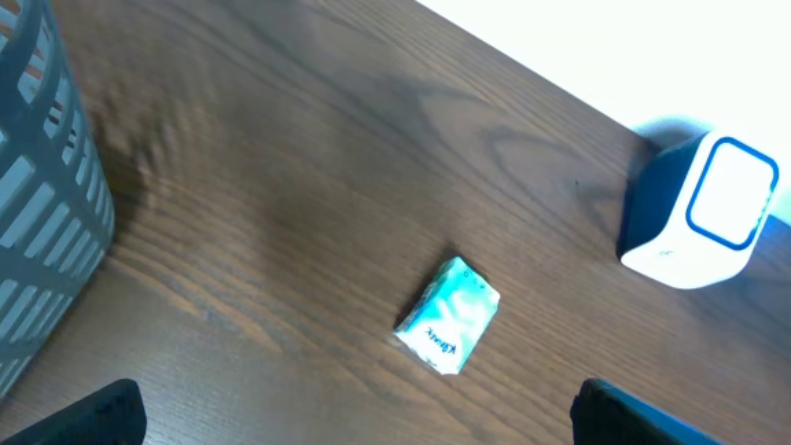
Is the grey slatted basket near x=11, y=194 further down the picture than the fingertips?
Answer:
no
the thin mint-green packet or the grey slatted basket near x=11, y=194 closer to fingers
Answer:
grey slatted basket
